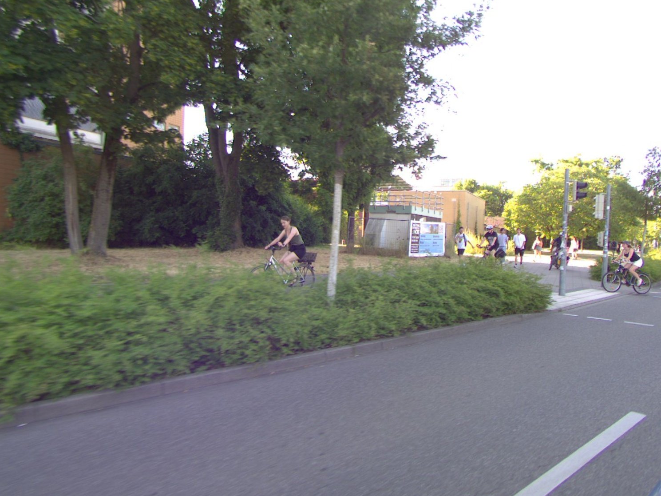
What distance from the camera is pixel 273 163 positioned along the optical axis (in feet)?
43.0

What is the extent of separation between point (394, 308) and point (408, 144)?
2296 millimetres

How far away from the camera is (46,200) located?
18548mm

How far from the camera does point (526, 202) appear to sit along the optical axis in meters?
38.1

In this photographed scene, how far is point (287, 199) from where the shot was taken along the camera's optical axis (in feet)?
86.1

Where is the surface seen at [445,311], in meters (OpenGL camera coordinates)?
(1.87, -0.98, -7.14)

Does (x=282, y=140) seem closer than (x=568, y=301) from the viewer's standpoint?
Yes

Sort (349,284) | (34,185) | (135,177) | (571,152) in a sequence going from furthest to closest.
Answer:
1. (571,152)
2. (135,177)
3. (34,185)
4. (349,284)

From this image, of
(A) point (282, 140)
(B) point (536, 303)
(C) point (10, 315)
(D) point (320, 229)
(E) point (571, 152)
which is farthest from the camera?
(E) point (571, 152)

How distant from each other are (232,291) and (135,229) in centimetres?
1985

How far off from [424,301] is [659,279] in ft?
47.4

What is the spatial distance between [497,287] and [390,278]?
2.29 meters

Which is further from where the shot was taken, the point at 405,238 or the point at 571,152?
the point at 571,152

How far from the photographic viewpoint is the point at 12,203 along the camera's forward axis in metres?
19.2

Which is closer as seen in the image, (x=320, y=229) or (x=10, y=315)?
(x=10, y=315)

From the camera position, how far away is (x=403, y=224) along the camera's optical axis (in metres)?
23.3

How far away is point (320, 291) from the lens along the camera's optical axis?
6783 millimetres

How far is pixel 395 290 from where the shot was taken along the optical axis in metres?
7.03

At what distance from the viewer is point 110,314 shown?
4.57 meters

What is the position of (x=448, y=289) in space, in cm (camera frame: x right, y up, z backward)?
(202, -69, -755)

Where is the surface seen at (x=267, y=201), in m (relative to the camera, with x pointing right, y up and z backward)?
(-3.48, 2.48, -24.37)

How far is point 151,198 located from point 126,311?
2031 cm

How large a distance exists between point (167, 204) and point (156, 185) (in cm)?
179
